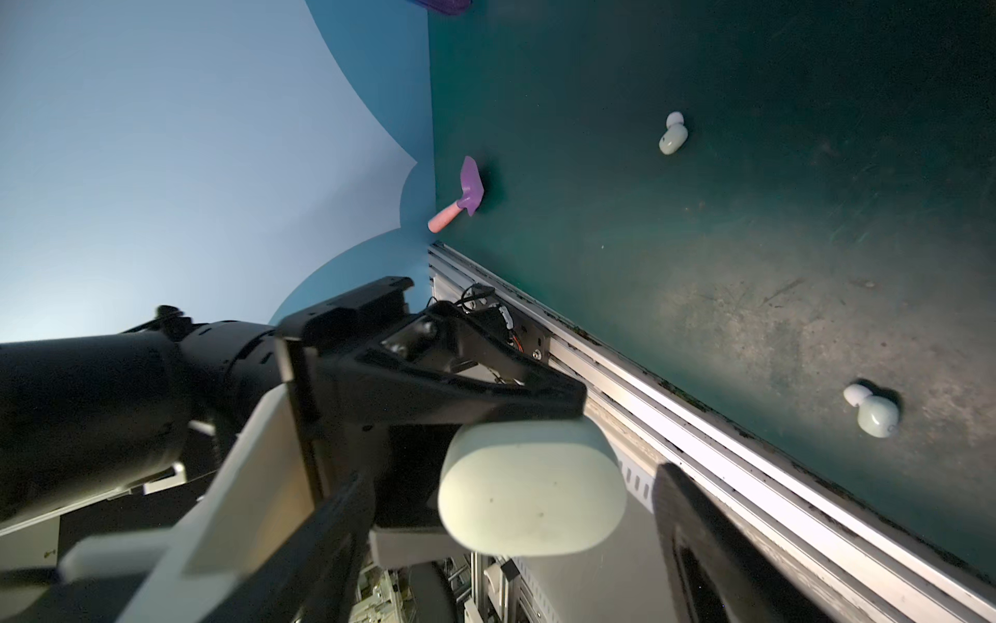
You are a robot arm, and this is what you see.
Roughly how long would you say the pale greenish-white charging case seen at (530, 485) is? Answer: around 6 centimetres
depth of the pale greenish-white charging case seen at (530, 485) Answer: The camera is 10 centimetres from the pale greenish-white charging case seen at (530, 485).
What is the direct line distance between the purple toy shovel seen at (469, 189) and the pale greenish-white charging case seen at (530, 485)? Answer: The distance is about 47 centimetres.
